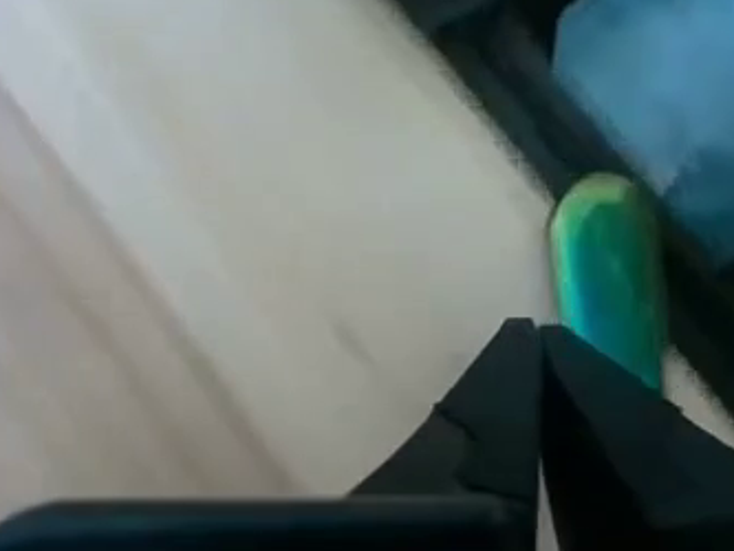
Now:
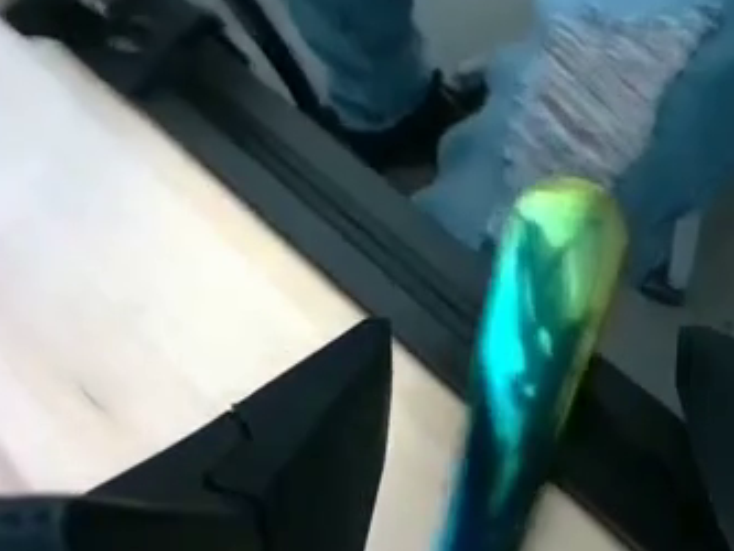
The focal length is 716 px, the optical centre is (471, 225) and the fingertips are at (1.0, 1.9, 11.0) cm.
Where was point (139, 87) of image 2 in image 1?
[443, 26]
